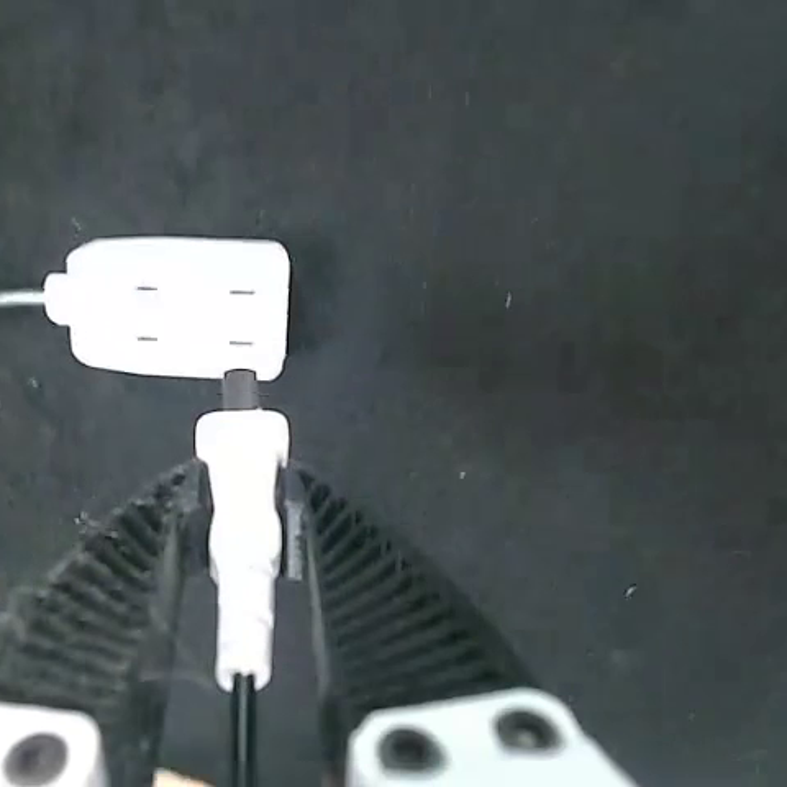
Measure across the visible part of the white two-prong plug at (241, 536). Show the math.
Actual span ≈ 4.2 cm
Edges: (241, 410), (241, 674)
Span in the image = 674 − 410 = 264 px
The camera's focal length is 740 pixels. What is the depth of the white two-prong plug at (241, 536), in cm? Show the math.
Distance from the camera = focal length × actual span / span in the image = 740 × 4.2 / 264 = 11.8 cm
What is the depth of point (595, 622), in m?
0.217
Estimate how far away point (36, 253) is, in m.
0.185
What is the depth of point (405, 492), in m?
0.205
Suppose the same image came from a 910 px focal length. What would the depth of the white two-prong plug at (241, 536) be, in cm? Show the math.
Distance from the camera = focal length × actual span / span in the image = 910 × 4.2 / 264 = 14.5 cm
